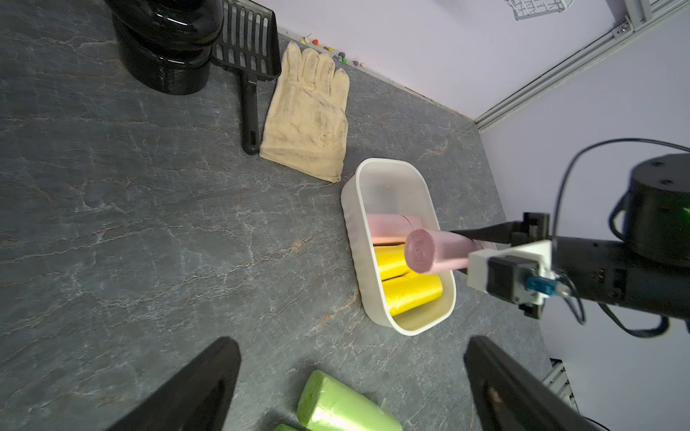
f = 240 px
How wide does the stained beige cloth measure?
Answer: 13.6 centimeters.
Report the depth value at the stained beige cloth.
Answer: 39.4 centimeters.
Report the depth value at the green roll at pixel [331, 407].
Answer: 25.9 centimeters.
